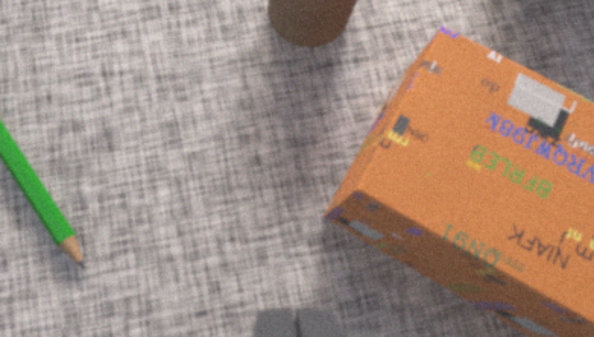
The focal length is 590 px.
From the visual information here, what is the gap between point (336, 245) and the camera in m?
0.220

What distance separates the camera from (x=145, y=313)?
20.7 cm

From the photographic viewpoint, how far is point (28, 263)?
0.674 feet

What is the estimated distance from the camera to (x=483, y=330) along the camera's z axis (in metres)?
0.220

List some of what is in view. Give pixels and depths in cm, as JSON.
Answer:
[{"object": "box", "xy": [562, 219], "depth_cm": 16.9}]

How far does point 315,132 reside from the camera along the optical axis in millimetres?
228

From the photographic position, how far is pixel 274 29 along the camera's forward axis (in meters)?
0.234

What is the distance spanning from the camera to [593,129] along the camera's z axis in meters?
0.176

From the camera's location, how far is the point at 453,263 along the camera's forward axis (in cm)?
18.2
